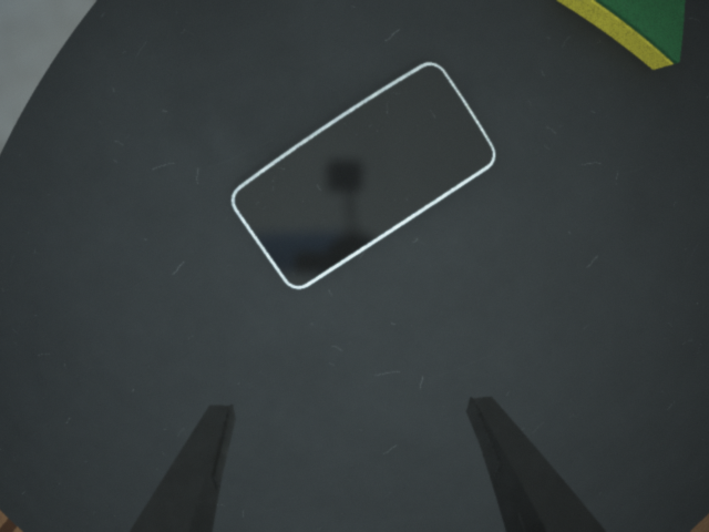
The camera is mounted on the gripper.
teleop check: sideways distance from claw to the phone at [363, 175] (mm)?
13 mm right.
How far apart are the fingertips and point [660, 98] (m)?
~0.306 m.
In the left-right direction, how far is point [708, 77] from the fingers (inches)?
12.3 in right.
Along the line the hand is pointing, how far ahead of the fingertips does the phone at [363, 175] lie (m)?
~0.121 m.
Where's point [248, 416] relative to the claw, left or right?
Left.
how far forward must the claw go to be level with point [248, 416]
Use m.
~0.106 m.
